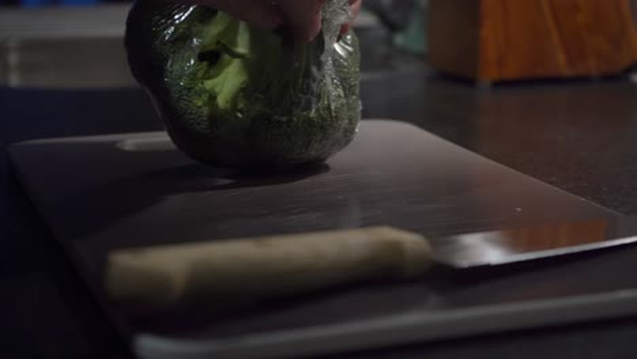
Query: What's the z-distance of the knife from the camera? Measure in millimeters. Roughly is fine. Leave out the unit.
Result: 577
